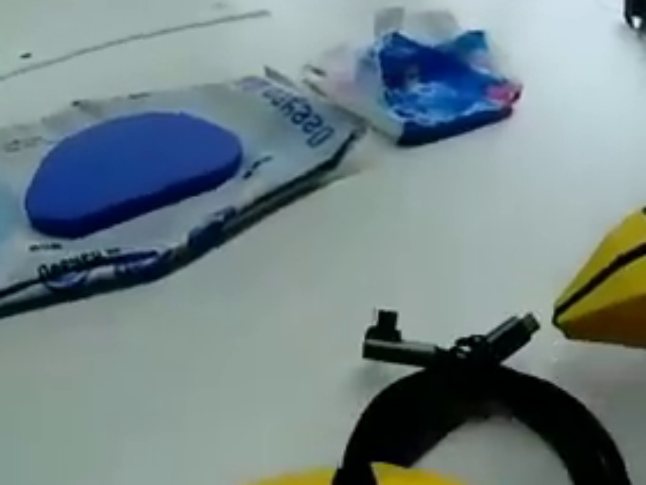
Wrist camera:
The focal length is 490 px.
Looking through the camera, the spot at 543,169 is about 28.2 centimeters away.
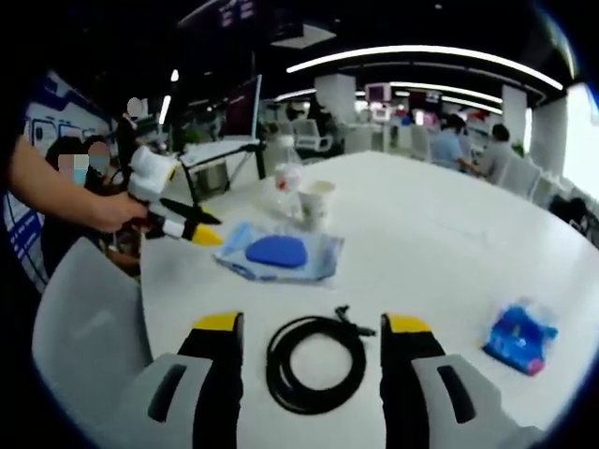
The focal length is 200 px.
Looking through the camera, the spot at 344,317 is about 21.1 centimeters away.
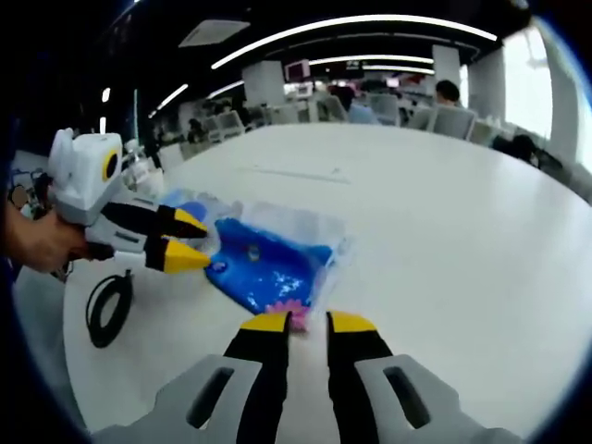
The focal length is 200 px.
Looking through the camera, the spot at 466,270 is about 14.4 centimeters away.
